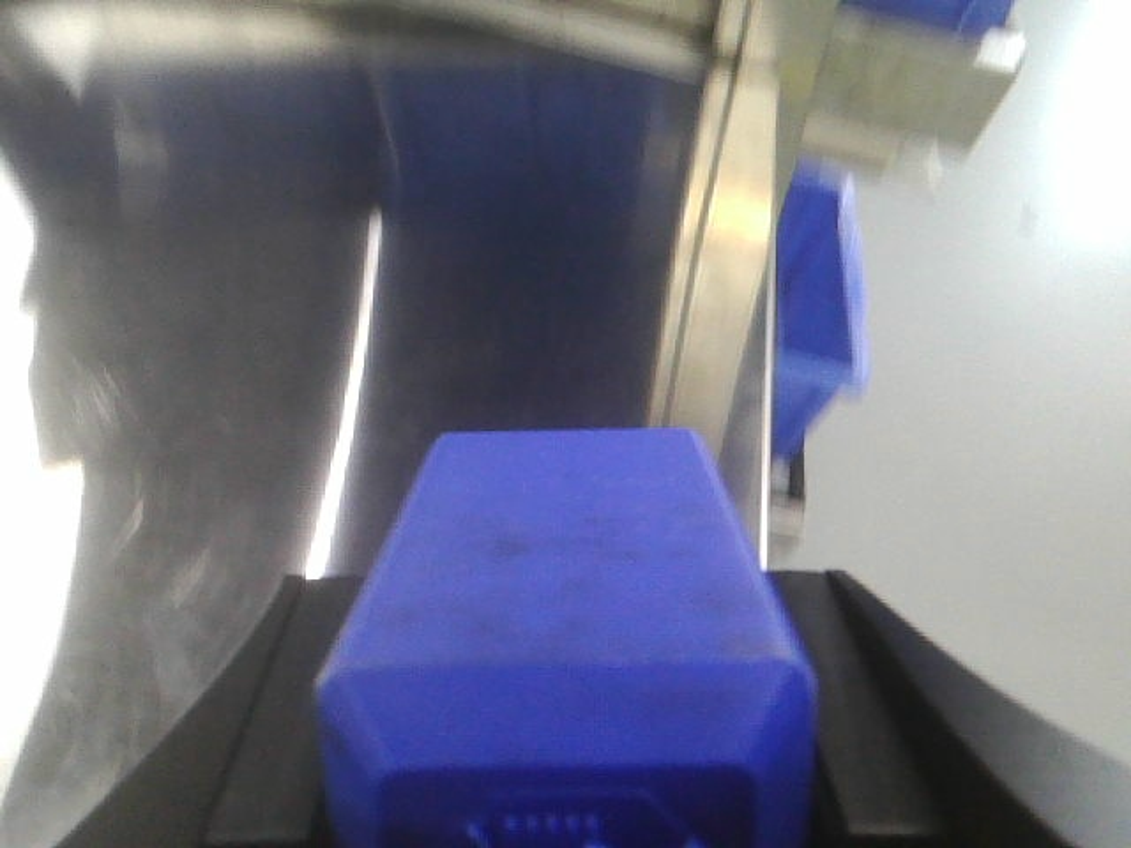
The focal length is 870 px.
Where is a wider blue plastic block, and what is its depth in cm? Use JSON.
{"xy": [568, 663], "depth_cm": 7.0}
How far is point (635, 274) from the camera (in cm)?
40.3
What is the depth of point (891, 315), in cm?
138.0
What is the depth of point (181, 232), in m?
0.404
